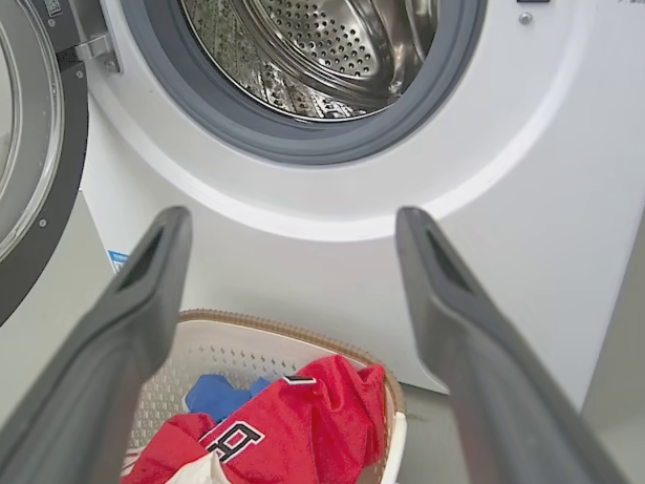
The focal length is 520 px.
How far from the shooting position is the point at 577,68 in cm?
36.6

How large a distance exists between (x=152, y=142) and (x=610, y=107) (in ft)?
1.48

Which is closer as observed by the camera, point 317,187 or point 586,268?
point 586,268

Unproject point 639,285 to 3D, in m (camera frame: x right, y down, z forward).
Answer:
(0.466, 0.062, 0.800)

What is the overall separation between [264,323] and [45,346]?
1.377ft

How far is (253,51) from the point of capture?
834 mm

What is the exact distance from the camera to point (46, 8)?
0.45 m

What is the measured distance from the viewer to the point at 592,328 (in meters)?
0.50

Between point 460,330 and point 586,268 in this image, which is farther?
point 586,268

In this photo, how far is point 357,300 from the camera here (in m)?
0.59

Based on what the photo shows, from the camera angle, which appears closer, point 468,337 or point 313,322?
point 468,337

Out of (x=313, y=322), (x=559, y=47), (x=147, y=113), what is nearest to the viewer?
(x=559, y=47)

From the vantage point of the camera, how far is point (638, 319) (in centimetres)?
75.3

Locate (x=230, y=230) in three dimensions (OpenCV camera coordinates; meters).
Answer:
(-0.108, -0.014, 0.595)

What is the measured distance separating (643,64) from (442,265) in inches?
13.53

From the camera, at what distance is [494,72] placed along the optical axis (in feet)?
1.33

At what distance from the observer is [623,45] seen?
1.139 feet

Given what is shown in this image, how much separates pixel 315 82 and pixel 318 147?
1.269ft

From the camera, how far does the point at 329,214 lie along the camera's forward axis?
549mm

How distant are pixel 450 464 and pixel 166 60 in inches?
21.08

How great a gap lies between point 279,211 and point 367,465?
10.61 inches

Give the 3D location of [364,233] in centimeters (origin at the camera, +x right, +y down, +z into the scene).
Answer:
(4.1, -1.0, 53.2)

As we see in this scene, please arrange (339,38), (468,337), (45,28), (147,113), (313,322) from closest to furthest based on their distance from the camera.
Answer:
(468,337), (45,28), (147,113), (313,322), (339,38)
